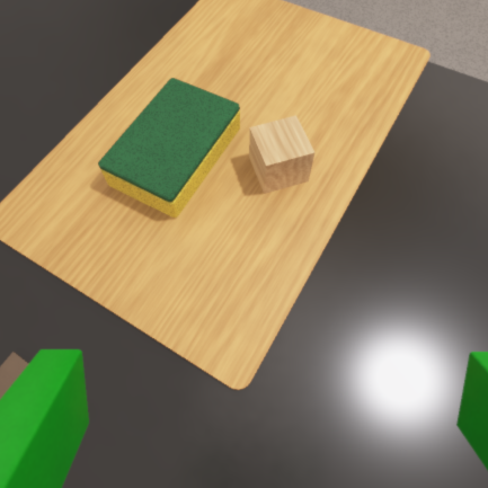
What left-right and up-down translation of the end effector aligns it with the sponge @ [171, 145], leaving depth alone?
Shift it 53 mm to the left and 20 mm up.
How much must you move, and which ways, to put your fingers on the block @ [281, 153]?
Travel 29 mm to the right, 17 mm up and 241 mm forward.
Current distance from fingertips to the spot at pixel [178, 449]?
About 204 mm from the spot at pixel [178, 449].
